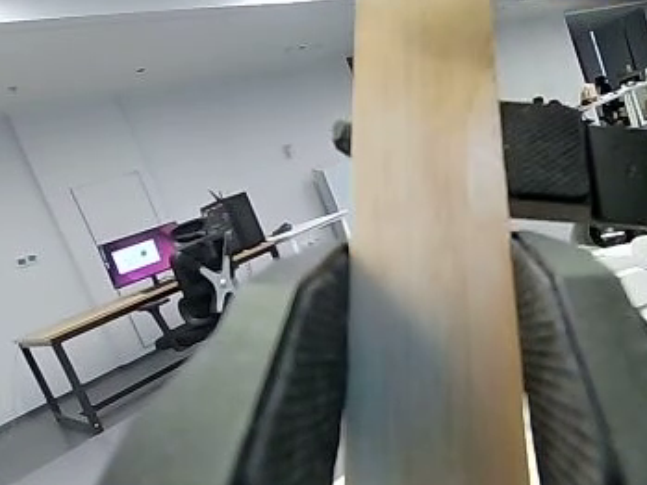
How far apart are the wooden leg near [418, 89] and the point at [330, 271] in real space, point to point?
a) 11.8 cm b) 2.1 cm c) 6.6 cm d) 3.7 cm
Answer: d)
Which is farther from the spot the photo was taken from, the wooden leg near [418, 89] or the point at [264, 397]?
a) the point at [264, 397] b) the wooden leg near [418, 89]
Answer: b)
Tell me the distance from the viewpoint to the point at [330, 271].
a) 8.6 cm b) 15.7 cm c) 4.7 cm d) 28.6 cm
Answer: a)
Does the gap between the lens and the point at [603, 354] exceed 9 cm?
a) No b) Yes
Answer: a)
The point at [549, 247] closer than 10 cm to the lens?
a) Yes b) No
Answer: a)
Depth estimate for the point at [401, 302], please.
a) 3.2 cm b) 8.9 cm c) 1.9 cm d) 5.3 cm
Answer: b)
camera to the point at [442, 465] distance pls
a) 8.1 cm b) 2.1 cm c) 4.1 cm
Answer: a)
